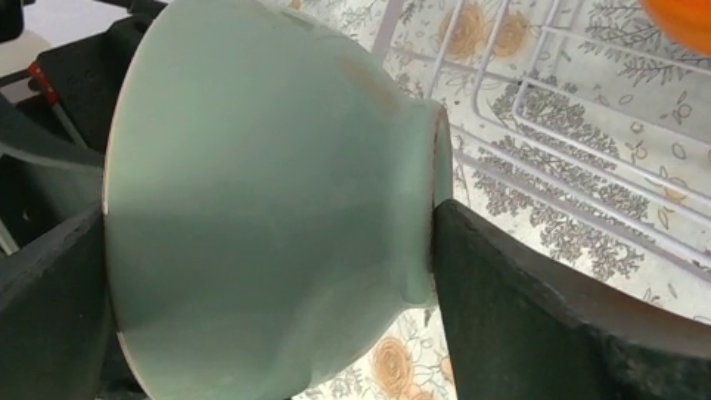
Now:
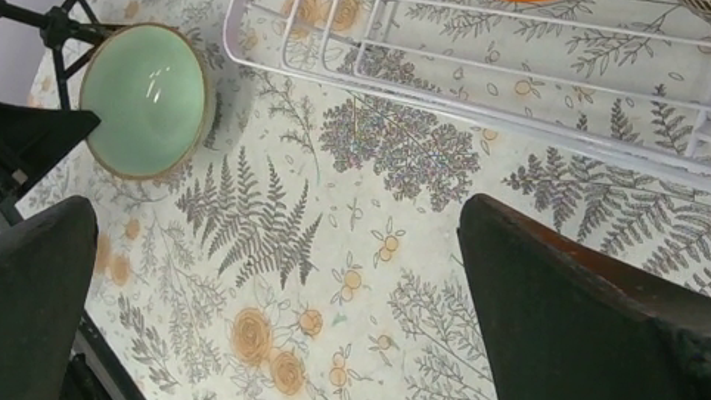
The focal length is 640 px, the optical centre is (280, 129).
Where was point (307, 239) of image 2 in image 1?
hidden
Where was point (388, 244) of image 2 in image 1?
hidden
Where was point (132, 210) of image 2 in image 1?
hidden
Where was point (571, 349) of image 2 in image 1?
on the gripper
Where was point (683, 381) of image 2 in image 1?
on the gripper
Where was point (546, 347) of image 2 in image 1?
on the gripper
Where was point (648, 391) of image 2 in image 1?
on the gripper
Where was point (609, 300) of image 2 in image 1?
on the gripper
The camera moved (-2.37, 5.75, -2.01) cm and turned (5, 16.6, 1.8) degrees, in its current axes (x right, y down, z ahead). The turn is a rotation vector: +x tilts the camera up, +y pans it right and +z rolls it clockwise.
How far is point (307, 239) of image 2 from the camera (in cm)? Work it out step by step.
In image 1: hidden, so can't triangulate
Depth ≈ 43.6 cm
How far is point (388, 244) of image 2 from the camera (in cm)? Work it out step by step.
In image 1: hidden, so can't triangulate
Depth ≈ 39.2 cm
